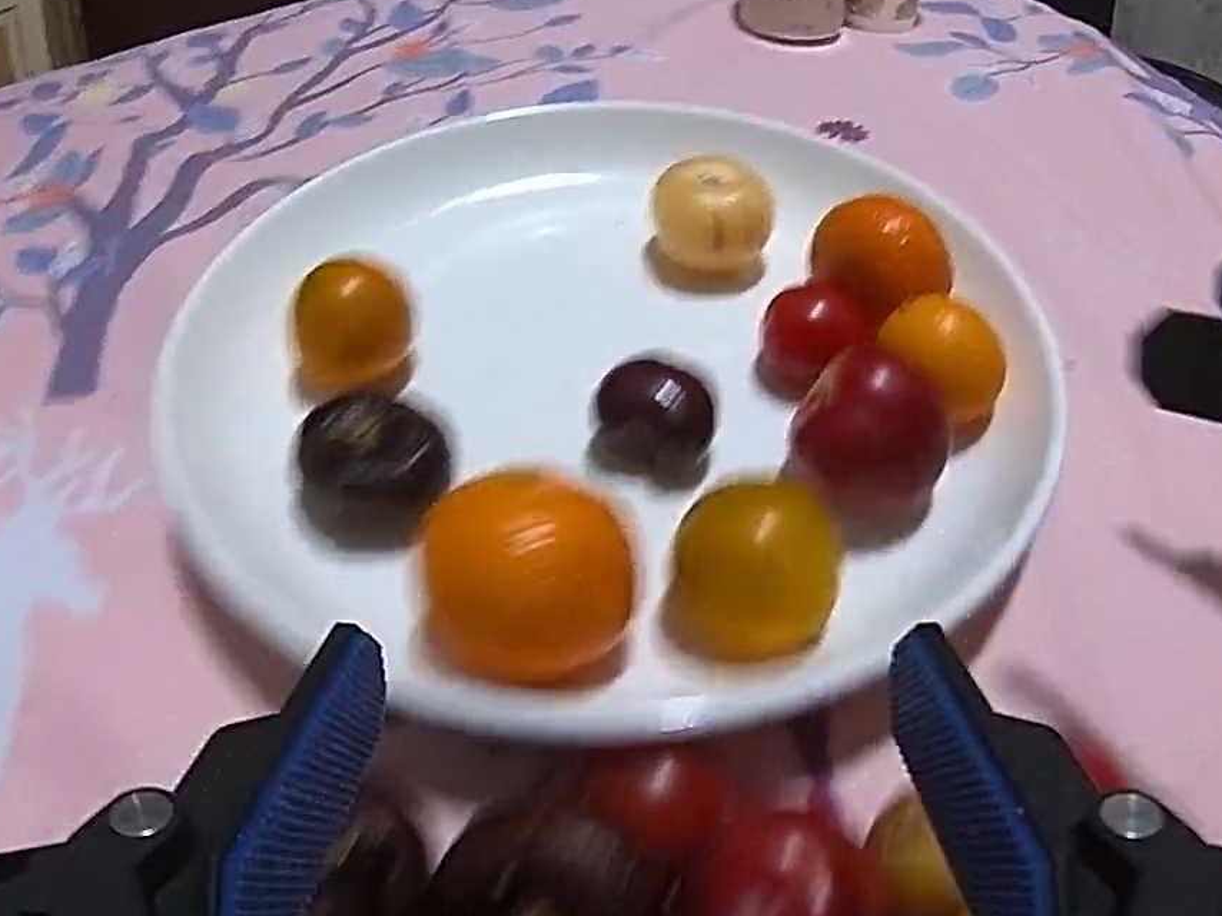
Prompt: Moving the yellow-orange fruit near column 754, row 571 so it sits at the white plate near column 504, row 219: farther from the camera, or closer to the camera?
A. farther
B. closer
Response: A. farther

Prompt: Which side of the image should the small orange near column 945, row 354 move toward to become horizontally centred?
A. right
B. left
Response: B. left

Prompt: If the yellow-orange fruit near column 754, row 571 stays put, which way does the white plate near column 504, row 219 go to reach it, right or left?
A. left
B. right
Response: B. right

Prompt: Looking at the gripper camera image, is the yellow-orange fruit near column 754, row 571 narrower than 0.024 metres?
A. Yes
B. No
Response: B. No

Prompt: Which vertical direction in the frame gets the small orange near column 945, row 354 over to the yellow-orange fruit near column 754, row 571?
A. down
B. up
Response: A. down

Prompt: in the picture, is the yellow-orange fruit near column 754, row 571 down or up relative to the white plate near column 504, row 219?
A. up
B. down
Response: B. down

